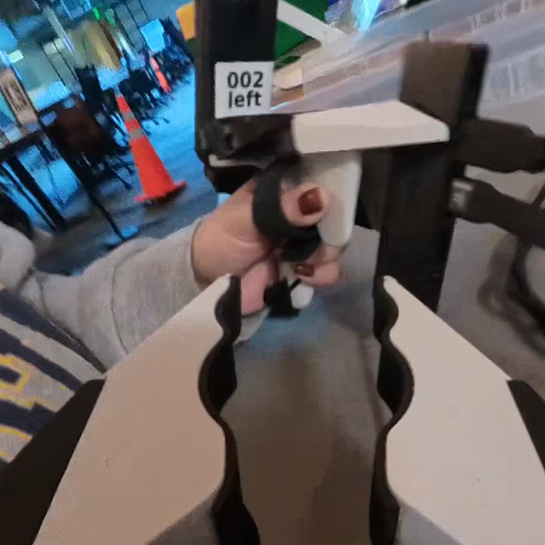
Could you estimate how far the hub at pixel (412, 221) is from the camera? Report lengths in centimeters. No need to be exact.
I'd say 20 cm.
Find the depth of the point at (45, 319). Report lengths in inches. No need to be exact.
I'd say 11 in.
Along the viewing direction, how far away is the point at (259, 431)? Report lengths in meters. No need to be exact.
Close to 0.25 m.
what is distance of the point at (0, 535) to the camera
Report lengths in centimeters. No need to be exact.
Roughly 7 cm from the viewpoint.
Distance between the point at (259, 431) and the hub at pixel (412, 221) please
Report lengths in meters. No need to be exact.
0.13 m
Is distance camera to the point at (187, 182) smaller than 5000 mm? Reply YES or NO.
YES.
